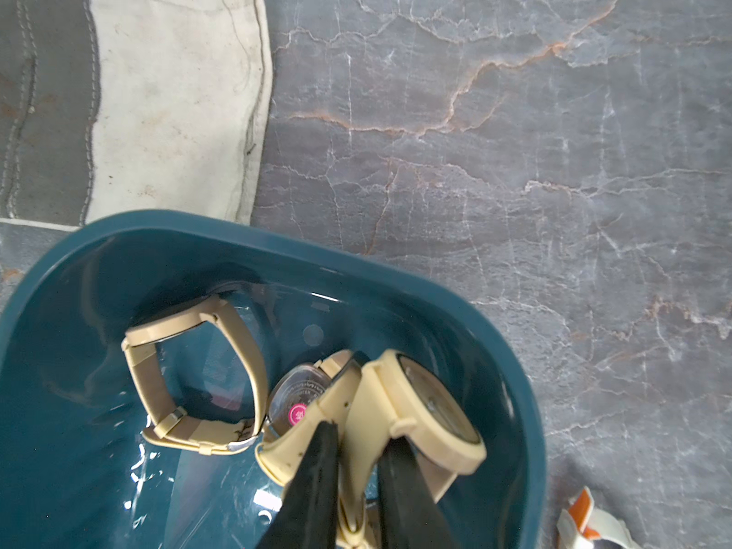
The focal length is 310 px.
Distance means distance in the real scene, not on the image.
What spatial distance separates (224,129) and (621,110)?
7.76 inches

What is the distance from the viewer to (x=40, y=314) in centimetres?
9.1

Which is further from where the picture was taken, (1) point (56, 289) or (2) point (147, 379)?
(2) point (147, 379)

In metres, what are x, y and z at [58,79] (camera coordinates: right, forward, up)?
(-0.159, 0.147, 0.094)

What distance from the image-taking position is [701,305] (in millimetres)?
153

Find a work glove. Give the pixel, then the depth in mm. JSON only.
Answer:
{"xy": [99, 109], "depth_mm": 148}

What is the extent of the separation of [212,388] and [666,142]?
0.25 meters

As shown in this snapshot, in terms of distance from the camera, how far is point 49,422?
104 mm

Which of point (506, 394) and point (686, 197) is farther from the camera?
point (686, 197)

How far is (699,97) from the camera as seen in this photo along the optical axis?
155 millimetres

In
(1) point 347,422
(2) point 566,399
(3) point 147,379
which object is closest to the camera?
(1) point 347,422

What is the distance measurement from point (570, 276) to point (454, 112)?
0.310 ft

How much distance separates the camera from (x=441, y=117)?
0.507 feet

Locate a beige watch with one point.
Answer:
[427,408]

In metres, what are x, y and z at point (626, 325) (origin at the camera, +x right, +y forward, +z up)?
(0.124, 0.153, -0.023)

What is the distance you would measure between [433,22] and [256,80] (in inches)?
3.70

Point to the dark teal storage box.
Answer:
[336,256]

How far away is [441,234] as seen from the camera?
0.15m

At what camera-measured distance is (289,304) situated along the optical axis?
14.8 centimetres

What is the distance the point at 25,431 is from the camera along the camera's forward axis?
0.10 meters
